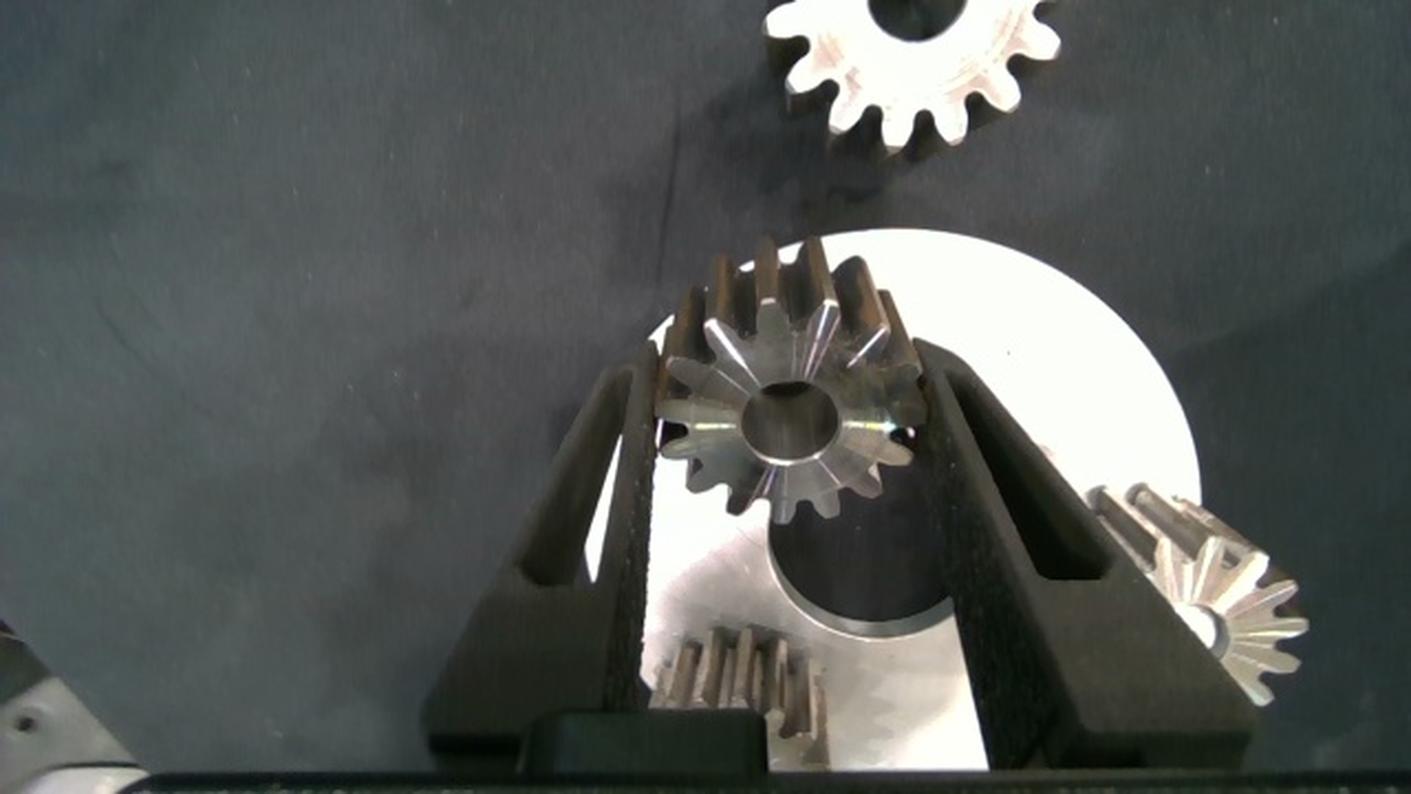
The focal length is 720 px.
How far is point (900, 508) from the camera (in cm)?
16.7
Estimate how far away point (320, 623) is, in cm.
19.3
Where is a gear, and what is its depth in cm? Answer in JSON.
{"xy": [790, 393], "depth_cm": 12.1}
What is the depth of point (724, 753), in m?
0.06
